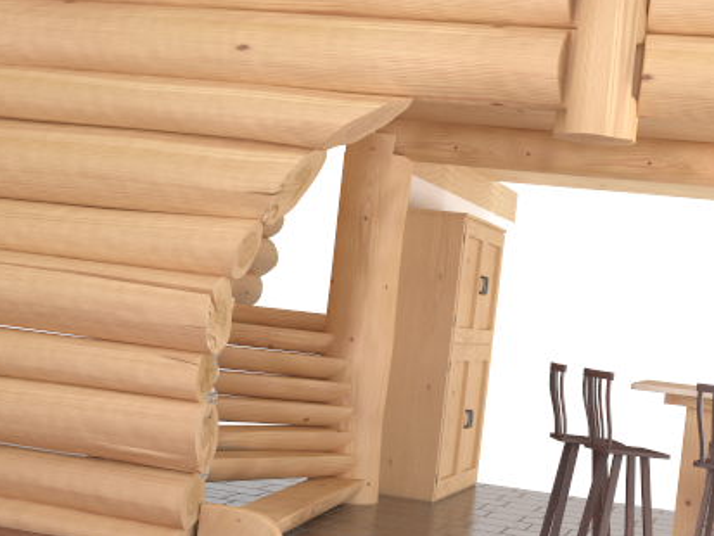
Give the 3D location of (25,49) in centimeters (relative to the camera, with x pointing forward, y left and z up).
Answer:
(926, 201, 132)

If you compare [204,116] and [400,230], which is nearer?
[204,116]

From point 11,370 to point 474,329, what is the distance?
531 centimetres

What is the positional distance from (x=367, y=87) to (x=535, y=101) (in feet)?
3.15

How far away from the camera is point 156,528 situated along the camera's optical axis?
890 centimetres

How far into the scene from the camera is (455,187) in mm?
14926

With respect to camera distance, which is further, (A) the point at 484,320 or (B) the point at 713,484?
(A) the point at 484,320

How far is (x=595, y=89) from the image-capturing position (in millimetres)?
8208

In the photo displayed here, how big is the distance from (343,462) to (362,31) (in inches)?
162

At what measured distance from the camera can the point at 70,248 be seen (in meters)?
9.22

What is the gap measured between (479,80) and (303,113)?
1.02m

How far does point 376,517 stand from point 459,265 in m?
2.44

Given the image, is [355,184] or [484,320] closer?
[355,184]

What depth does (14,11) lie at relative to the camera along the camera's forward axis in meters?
9.29

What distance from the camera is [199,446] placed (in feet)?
28.9

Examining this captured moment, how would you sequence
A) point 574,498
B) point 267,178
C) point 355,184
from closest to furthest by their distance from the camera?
point 267,178 → point 355,184 → point 574,498

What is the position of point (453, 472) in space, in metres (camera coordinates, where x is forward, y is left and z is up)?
(13.42, -0.85, -1.80)

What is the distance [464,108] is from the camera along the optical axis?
11.0m

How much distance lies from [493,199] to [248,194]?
8.21 m

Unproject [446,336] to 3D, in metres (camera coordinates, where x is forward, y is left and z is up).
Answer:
(12.70, -0.74, -0.57)

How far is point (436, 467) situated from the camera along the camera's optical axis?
12665mm

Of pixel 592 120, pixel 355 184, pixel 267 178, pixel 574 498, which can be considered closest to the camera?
pixel 592 120

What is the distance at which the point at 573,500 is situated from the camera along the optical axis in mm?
13938
